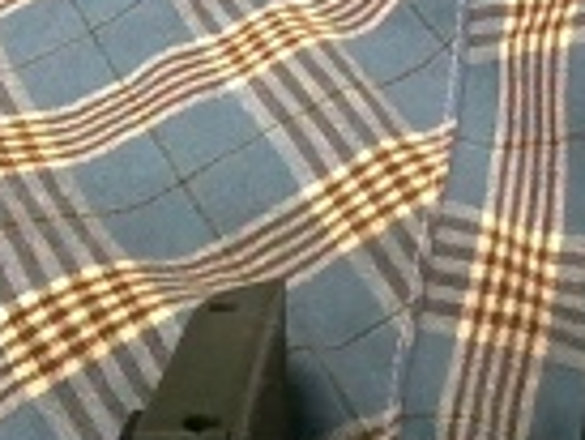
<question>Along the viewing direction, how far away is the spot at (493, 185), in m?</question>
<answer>0.129 m</answer>
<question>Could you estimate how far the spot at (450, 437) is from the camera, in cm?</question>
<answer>9.8 cm</answer>
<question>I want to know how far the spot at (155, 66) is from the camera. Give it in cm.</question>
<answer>14.8 cm</answer>
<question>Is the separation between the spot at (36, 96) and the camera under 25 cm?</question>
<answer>Yes</answer>
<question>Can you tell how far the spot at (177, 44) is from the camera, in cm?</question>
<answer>14.9 cm</answer>
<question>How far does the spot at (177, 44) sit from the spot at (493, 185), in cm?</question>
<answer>5.5 cm</answer>
